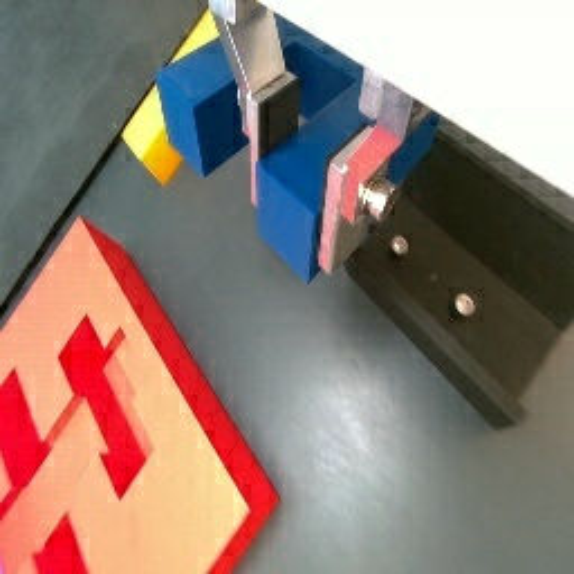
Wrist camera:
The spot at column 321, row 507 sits 228 mm from the camera.
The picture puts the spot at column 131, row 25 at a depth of 359 mm.
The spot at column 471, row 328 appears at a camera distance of 216 mm.
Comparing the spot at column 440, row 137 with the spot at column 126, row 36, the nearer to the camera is the spot at column 440, row 137.
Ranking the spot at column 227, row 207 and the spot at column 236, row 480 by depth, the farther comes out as the spot at column 227, row 207.
